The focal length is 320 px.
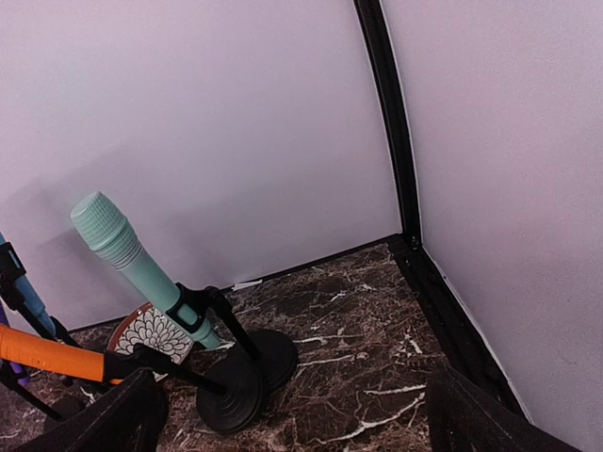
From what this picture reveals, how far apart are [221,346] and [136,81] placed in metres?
0.443

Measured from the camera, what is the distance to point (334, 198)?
1.852 feet

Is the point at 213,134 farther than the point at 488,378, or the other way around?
the point at 213,134

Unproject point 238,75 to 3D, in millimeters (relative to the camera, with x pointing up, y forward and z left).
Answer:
(224, 440, 80)

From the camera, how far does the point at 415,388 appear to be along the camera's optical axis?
1.126ft

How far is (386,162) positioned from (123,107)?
44.9cm

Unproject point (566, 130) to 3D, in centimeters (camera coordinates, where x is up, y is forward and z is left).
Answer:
(6.7, 16.2, -19.1)

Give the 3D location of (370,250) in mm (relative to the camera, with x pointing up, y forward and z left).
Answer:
(-42, 581, -143)

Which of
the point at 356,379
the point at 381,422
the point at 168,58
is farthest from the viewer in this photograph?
the point at 168,58

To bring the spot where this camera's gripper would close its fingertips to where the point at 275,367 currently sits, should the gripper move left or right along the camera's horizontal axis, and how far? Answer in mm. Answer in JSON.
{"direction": "left", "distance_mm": 24}

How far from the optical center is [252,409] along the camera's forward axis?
35.8cm

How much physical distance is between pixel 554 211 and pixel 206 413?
0.456m

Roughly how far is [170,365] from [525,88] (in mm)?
429

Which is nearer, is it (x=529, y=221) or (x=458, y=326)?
(x=529, y=221)

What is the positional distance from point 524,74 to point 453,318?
0.348 metres

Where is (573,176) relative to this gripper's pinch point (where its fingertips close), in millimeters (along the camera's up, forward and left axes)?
(88, 76, -201)

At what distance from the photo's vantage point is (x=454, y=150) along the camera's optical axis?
0.352 metres

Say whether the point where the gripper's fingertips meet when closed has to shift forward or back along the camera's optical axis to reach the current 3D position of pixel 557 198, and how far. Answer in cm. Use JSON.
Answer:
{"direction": "forward", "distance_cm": 10.0}

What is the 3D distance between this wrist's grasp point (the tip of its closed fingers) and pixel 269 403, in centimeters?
35.0

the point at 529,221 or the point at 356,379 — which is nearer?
the point at 529,221

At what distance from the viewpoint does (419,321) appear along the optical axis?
1.383 ft

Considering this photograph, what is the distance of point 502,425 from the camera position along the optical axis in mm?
55

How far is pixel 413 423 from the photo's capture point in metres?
0.308

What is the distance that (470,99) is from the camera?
27.5 centimetres

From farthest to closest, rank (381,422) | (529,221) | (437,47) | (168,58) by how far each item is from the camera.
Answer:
(168,58), (381,422), (437,47), (529,221)

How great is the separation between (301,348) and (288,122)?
0.343m

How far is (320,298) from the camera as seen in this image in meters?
0.525
